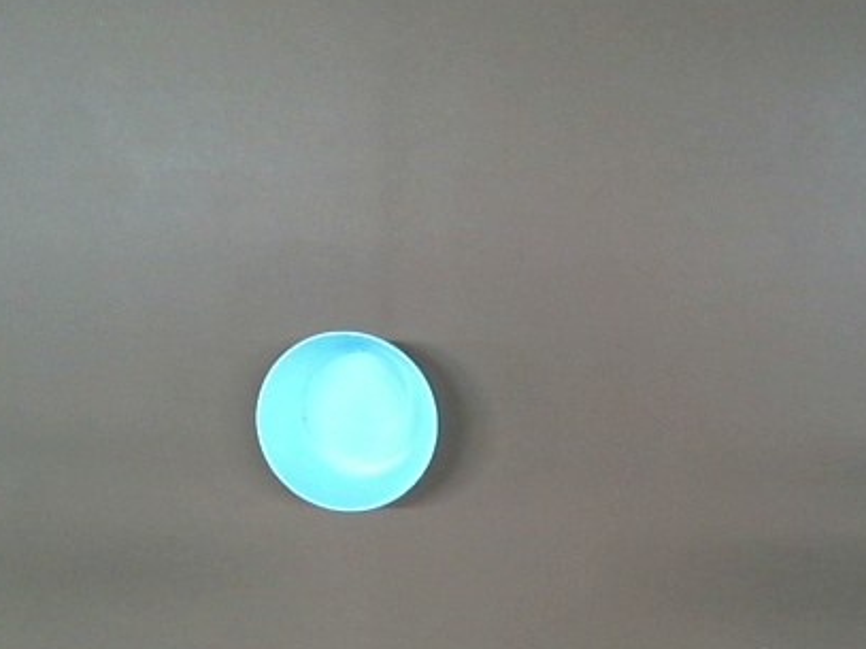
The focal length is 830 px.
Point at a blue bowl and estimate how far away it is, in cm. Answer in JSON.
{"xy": [347, 422], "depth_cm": 57.3}
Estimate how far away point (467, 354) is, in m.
0.564
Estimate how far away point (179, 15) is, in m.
0.546
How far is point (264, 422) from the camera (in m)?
0.542
